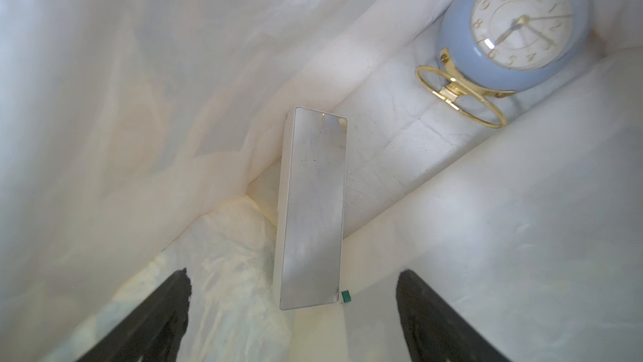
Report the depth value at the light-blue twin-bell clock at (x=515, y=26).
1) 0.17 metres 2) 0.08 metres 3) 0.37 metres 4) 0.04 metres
1
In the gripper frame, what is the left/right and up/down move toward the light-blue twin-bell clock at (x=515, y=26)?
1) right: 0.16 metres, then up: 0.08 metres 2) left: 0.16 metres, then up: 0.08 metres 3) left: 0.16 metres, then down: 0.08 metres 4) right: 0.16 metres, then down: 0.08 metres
1
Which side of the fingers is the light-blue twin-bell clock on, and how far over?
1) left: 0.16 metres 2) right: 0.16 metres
2
